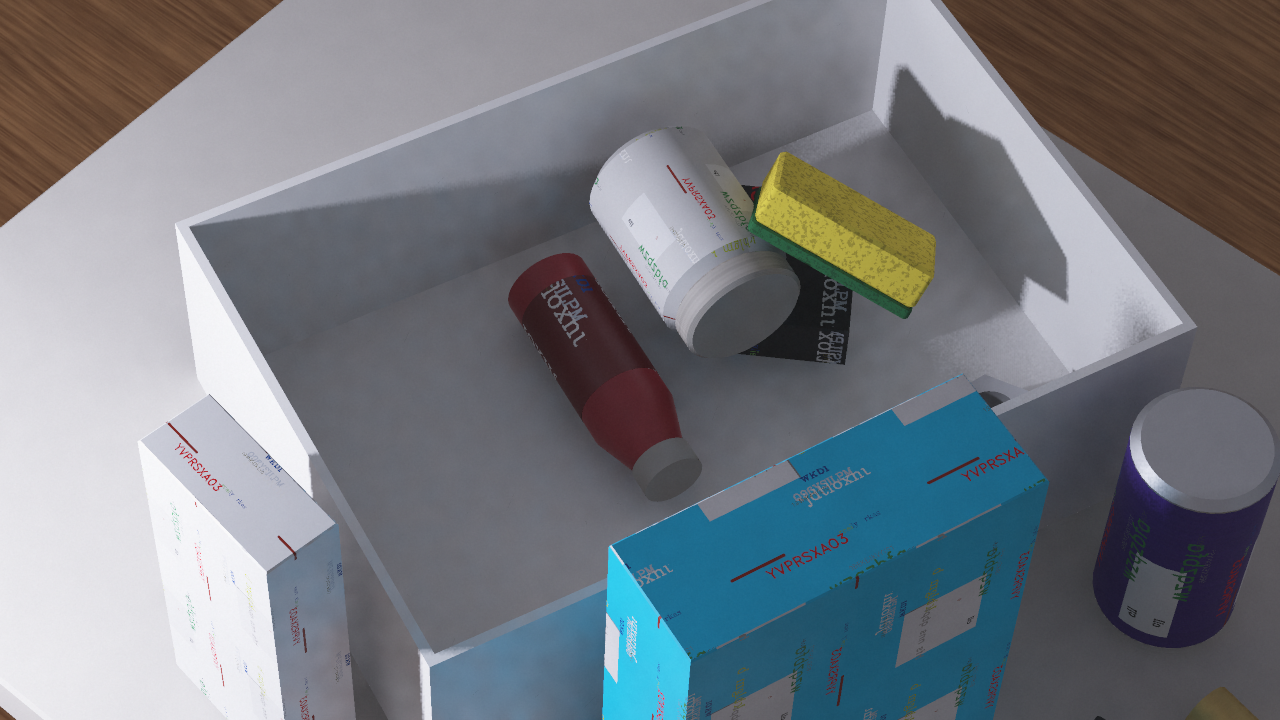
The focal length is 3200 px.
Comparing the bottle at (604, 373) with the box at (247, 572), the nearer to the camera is the box.
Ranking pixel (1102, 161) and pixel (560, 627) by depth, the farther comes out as pixel (1102, 161).
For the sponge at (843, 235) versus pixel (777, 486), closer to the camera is pixel (777, 486).
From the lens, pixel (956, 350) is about 1.6 m away.
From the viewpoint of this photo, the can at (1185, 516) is 1.4 m away.
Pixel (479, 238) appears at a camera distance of 1.6 m.
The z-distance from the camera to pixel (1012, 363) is 1.6 m.
